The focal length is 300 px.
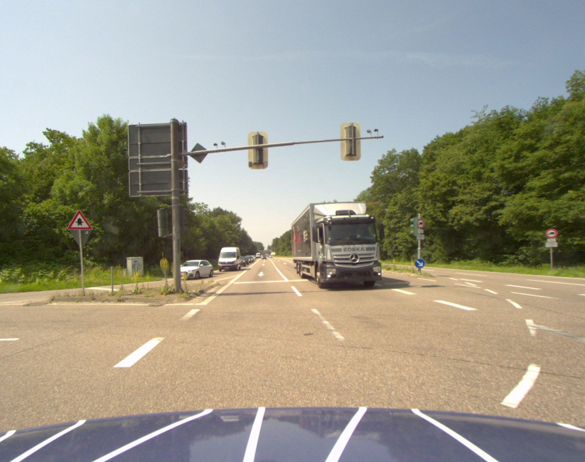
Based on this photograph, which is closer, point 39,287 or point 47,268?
point 39,287

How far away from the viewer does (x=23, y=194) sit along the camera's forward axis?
2029 cm

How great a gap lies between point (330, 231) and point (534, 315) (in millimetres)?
8135

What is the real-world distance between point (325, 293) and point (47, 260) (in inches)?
750

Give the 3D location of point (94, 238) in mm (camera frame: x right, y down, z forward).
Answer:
(-15506, 625, 21912)

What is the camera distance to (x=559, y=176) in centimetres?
2700

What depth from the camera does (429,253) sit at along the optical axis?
44349mm

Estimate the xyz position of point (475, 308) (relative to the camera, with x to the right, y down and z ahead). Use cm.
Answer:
(489, 213, 850)

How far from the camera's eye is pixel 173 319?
302 inches

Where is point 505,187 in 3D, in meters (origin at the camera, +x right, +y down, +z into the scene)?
(21.08, -4.14, 33.00)

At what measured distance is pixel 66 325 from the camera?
22.3 ft

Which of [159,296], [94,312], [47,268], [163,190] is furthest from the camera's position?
[47,268]

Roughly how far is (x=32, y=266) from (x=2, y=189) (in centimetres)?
499

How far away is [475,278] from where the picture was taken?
18467 mm

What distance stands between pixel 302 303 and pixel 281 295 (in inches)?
85.3

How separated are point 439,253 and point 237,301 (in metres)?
36.8

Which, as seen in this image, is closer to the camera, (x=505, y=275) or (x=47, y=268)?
(x=47, y=268)

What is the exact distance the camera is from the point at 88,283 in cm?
1714

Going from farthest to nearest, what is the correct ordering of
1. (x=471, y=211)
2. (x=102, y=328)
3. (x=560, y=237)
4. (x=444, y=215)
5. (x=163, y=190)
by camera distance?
(x=444, y=215) > (x=471, y=211) > (x=560, y=237) > (x=163, y=190) > (x=102, y=328)

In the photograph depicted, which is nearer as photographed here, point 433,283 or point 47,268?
point 433,283

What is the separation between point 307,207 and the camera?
14.7 metres

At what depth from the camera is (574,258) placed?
3095 centimetres

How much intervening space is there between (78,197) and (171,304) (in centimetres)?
2078
